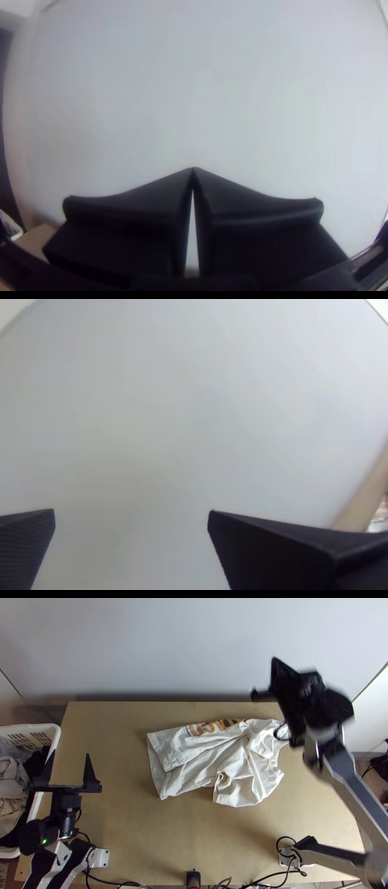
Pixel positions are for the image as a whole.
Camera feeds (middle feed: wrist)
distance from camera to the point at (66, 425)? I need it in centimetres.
Somewhere near 69.9 cm.
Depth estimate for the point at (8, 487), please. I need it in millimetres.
Depth: 656 mm.
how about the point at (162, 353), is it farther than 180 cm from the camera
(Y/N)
N
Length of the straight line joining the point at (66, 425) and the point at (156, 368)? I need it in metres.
roughly 0.316 m
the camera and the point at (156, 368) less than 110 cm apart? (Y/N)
Y
